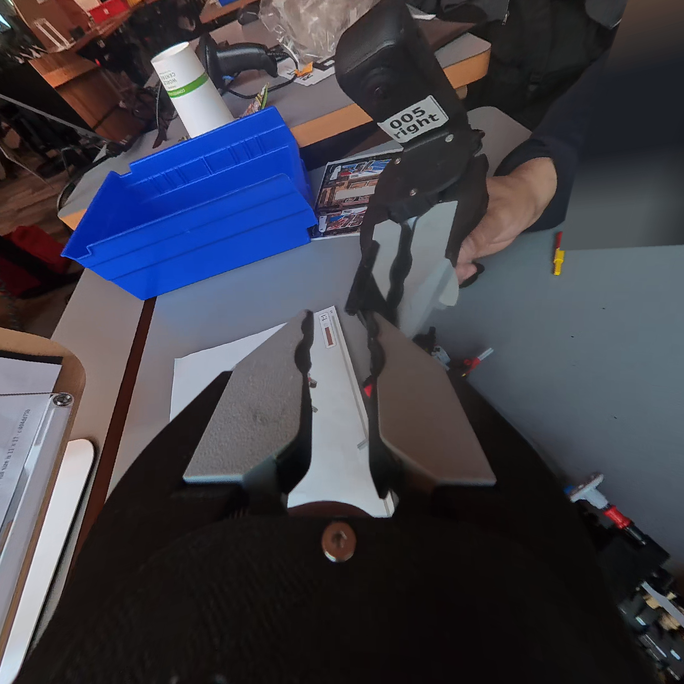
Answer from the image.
| lens-to-point [30, 288] distance | 72.5 in |
| point [51, 13] camera depth | 90.3 in |
| depth difference (point [219, 268] farther than point [547, 164]) | 6.4 in |
